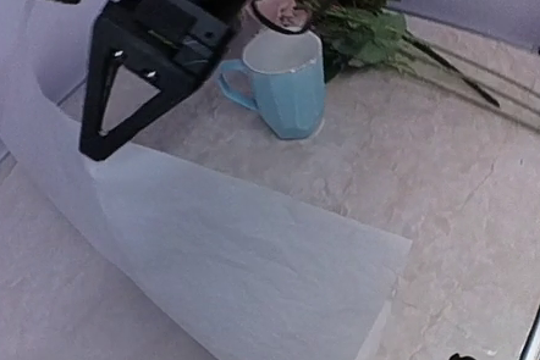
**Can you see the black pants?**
No.

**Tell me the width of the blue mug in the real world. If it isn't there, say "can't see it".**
10.8 cm.

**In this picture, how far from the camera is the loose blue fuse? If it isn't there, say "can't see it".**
can't see it

